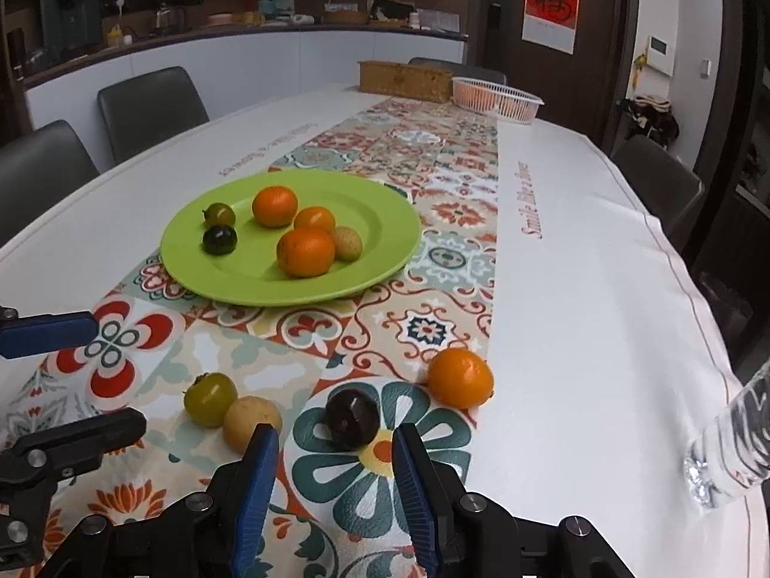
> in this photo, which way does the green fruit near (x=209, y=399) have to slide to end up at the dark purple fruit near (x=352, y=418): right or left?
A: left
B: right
B
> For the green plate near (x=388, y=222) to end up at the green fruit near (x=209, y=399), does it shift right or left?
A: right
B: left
B
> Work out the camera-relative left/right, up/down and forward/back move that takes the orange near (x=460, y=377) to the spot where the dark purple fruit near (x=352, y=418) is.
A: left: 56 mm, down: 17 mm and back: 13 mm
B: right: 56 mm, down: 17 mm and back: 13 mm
A
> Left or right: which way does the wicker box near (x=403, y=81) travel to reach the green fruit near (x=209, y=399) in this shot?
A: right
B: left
B
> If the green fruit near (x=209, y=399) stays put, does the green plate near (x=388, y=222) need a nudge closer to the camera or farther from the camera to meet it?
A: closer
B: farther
A
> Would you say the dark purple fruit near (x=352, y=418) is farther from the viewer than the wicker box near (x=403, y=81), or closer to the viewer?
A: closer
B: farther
A
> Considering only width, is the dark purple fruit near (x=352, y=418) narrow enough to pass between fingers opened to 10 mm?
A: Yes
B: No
B
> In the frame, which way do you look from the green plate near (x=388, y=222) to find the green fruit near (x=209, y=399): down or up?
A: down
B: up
A
